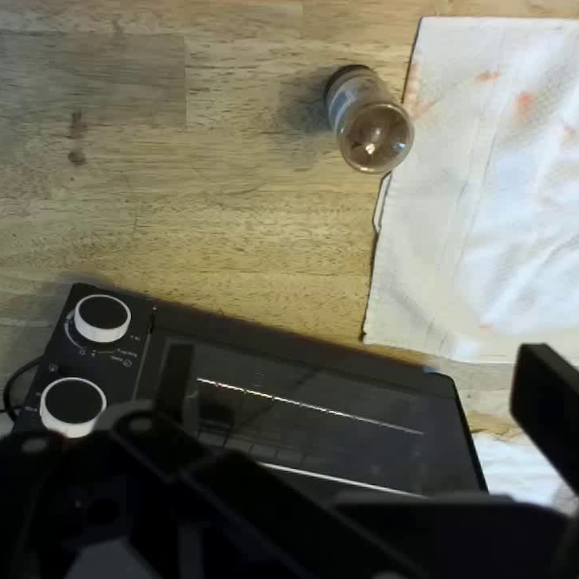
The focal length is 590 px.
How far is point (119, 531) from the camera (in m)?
0.116
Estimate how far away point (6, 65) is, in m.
0.432
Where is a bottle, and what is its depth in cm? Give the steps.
Pixel: (368, 119)
Endpoints: (333, 131), (399, 105)
Size in the image = sqrt((399 - 333)^2 + (131 - 105)^2) = 71 px
Actual size ≈ 4.2 cm
Distance from the camera = focal length * actual size / size in the image = 590 * 4.2 / 71 = 34.9 cm
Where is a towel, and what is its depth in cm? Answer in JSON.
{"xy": [551, 194], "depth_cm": 47.9}
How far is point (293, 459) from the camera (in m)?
0.453
